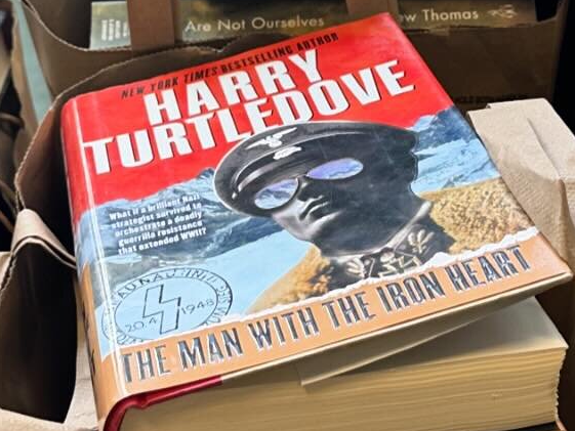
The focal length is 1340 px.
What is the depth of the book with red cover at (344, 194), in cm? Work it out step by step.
Endpoints: (98, 401), (566, 265)
Physical span ≈ 28.2 cm
Apparent span = √((566 - 98)² + (401 - 265)²) = 487 px
Distance = focal length · physical span / apparent span = 1340 · 28.2 / 487 = 77.6 cm
